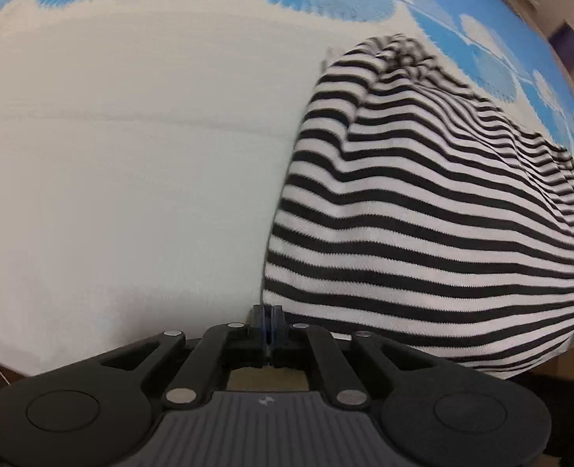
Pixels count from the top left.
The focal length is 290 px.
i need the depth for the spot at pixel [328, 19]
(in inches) The spot at pixel [328, 19] lies at roughly 10 in from the camera.
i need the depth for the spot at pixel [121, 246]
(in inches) The spot at pixel [121, 246] lies at roughly 6 in from the camera.
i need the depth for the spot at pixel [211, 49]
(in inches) The spot at pixel [211, 49] lies at roughly 8 in from the camera.
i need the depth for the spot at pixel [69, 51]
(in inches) The spot at pixel [69, 51] lies at roughly 7 in from the camera.
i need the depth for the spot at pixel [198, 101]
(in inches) The spot at pixel [198, 101] lies at roughly 8 in from the camera.
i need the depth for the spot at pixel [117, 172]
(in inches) The spot at pixel [117, 172] lies at roughly 7 in from the camera.
